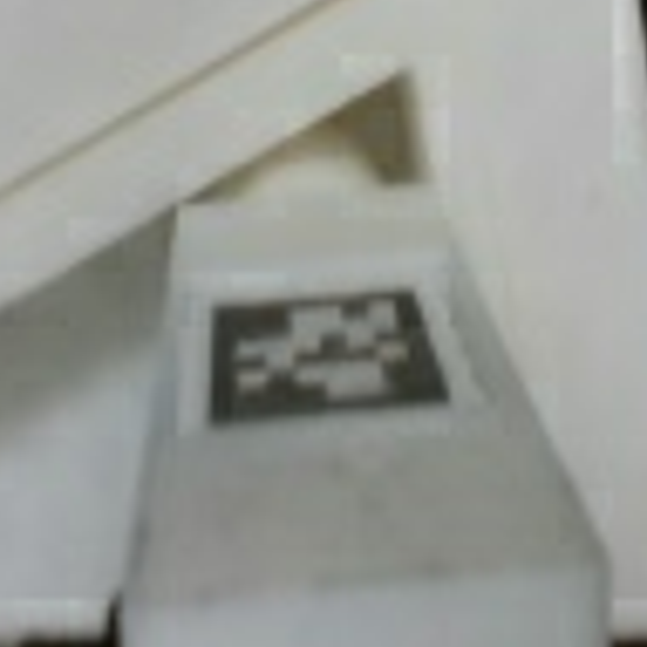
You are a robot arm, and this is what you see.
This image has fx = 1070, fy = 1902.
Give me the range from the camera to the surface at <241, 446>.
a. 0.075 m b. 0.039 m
a

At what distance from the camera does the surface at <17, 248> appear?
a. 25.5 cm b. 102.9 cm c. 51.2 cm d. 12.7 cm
d

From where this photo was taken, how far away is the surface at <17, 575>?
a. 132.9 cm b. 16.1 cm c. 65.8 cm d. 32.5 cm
b

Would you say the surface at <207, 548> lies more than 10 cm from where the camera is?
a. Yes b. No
b

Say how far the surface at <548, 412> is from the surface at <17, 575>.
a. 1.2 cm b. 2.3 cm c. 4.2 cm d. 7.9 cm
d

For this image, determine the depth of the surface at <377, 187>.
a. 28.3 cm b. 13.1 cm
b

